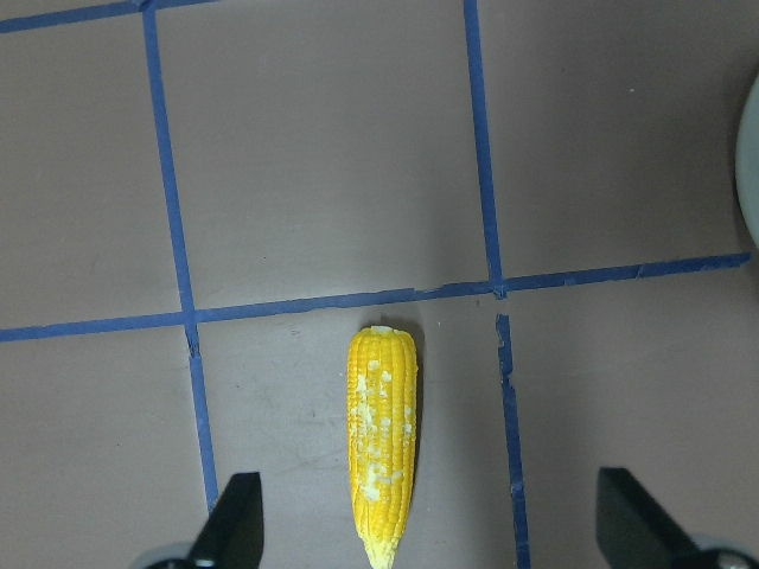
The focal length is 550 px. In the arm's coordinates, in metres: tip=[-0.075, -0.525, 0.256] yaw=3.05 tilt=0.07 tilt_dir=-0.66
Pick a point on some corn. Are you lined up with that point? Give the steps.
Corn: at (383, 352)
Spot straight below the gripper: (420, 338)
Offset right in the picture ≈ -0.025 m
Offset up in the picture ≈ -0.002 m
Picture right, in the arm's axes = (cos(yaw), sin(yaw)) = (cos(3.05), sin(3.05)) = (-0.996, 0.091)
Picture up, in the arm's axes = (-sin(yaw), cos(yaw)) = (-0.091, -0.996)
Move = offset right × picture right + offset up × picture up = -0.025 × (-0.996, 0.091) + (-0.002) × (-0.091, -0.996) = (0.025, 0.000) m
Target = tip + move = (-0.075, -0.525) + (0.025, 0.000) = (-0.050, -0.525) m
Distance to move = √(0.025² + 0.000²) = 0.025 m
Lined up (within 0.02 m)? 0.025 ≥ 0.02, so no
